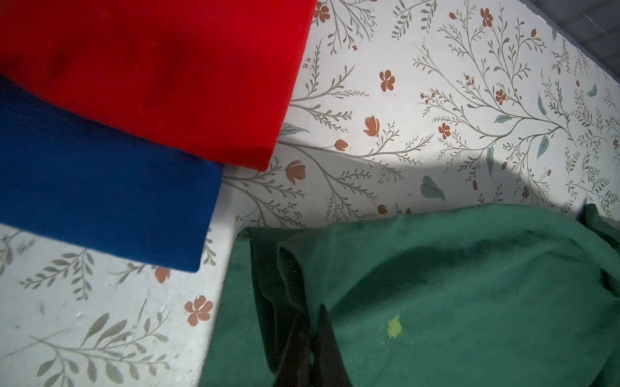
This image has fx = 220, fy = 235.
Depth of pixel (x=283, y=36) from the viewer in millimetres? Answer: 102 millimeters
Of pixel (x=316, y=342) and pixel (x=383, y=42), which is a longer way from the camera? Answer: pixel (x=383, y=42)
What is the range offset of pixel (x=384, y=150) behind pixel (x=118, y=94) in millimetres? Answer: 107 millimeters
